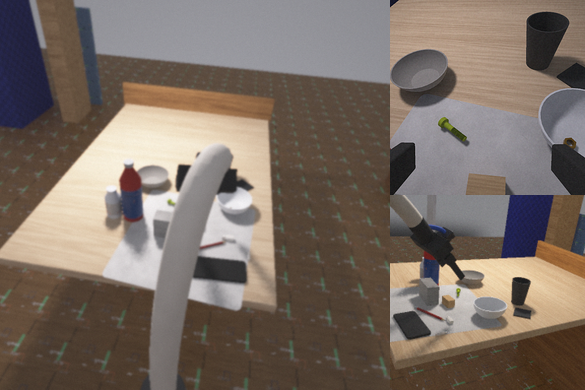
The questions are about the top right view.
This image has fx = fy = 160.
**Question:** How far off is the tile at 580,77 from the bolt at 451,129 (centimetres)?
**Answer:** about 28.0 cm

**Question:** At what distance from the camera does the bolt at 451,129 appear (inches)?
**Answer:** about 10.8 in

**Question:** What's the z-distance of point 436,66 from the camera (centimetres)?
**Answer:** about 38.4 cm

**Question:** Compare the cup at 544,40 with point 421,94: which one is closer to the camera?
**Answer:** the cup at 544,40

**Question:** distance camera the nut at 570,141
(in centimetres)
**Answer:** about 25.5 cm

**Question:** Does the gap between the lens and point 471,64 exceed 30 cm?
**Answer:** yes

